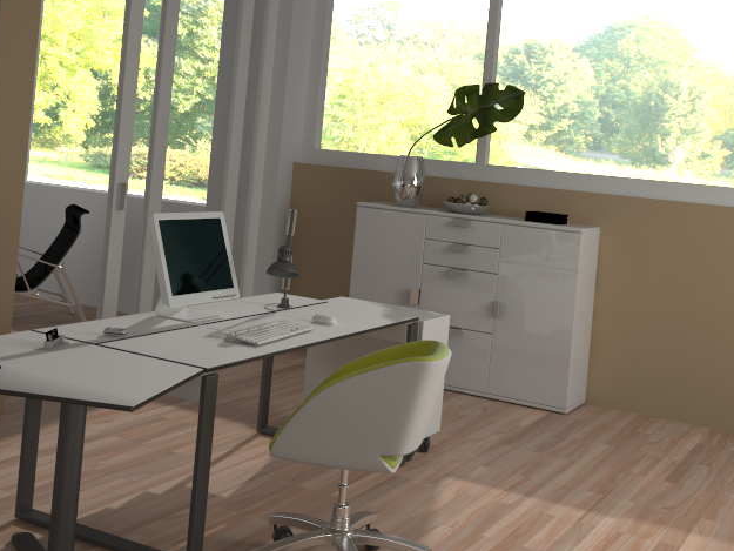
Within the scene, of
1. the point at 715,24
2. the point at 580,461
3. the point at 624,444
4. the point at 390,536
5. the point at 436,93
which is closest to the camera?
the point at 390,536

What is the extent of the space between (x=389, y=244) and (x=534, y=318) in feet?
3.50

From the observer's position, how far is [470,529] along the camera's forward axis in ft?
13.9

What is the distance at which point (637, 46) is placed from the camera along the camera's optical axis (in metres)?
6.27

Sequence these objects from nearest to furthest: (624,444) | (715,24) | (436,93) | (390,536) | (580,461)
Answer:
(390,536), (580,461), (624,444), (715,24), (436,93)

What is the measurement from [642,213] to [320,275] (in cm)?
234

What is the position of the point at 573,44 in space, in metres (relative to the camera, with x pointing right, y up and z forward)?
(1.33, 1.48, 6.46)

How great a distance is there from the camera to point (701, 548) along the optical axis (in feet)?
13.9

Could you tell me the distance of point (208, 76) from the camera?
6563 mm

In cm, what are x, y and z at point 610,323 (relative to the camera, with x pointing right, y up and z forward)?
(149, -29, 638)

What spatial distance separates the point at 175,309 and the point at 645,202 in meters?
3.10

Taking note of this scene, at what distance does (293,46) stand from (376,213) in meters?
1.43

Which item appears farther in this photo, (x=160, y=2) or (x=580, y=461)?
(x=160, y=2)

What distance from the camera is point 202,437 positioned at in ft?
11.6

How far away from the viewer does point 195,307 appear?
15.3 ft

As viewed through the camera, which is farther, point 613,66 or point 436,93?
point 436,93

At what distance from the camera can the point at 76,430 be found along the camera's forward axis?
132 inches

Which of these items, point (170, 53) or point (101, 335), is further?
point (170, 53)

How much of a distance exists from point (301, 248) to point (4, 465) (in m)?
3.23

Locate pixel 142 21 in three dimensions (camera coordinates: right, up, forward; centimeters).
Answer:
(-131, 147, 593)

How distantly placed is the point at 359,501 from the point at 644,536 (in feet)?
3.82

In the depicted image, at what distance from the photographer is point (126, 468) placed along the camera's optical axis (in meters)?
4.63

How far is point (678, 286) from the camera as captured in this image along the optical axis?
6.17 meters
